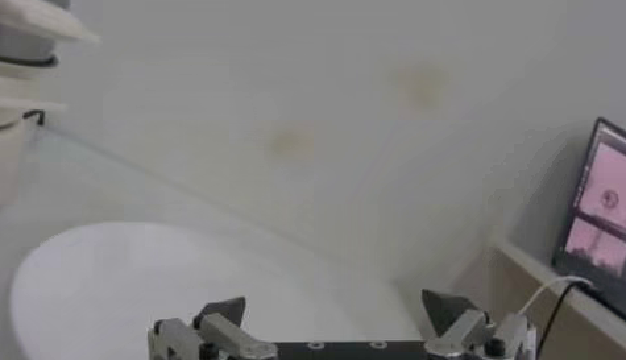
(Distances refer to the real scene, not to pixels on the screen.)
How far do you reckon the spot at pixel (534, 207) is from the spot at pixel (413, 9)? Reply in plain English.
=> roughly 40.0 cm
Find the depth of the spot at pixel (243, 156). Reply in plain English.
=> Roughly 71.1 cm.
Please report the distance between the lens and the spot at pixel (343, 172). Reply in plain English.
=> 72.8 cm or so.
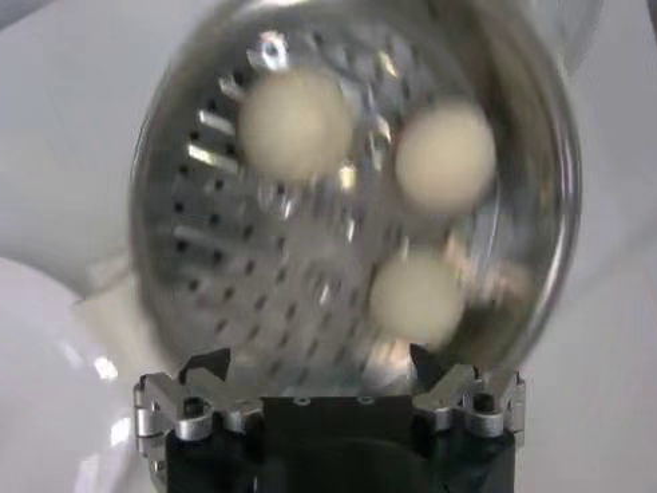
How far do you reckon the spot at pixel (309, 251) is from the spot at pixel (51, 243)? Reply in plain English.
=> roughly 24.5 cm
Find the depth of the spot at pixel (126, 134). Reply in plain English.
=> Roughly 39.4 cm.
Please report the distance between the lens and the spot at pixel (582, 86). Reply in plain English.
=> 58.8 cm or so.
